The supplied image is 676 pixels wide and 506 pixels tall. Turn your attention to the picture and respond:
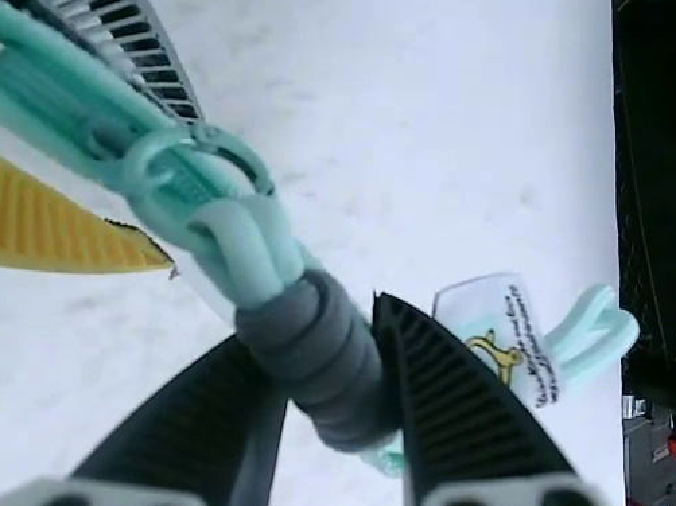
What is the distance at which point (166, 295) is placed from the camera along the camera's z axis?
0.28 m

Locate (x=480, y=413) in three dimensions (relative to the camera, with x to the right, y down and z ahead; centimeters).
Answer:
(2.3, 2.6, 9.7)

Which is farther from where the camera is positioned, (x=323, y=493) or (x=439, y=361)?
(x=323, y=493)

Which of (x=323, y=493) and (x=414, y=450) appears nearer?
(x=414, y=450)

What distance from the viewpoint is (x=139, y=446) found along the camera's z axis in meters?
0.09

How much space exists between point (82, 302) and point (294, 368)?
19.5 centimetres

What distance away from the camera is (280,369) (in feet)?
0.34

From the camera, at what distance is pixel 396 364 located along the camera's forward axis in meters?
0.11

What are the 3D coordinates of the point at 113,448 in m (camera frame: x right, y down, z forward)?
(-0.032, 0.028, 0.091)

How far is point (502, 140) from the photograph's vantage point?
36.8 cm

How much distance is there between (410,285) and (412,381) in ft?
0.79

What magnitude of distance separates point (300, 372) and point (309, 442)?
0.23 meters

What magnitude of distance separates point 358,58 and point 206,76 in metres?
0.08

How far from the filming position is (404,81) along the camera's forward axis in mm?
335

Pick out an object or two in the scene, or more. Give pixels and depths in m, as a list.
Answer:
- mint pouch (69, 94): 0.099 m

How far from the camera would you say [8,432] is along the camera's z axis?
0.26 meters

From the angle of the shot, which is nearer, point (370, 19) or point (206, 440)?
point (206, 440)

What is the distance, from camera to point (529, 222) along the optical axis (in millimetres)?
381
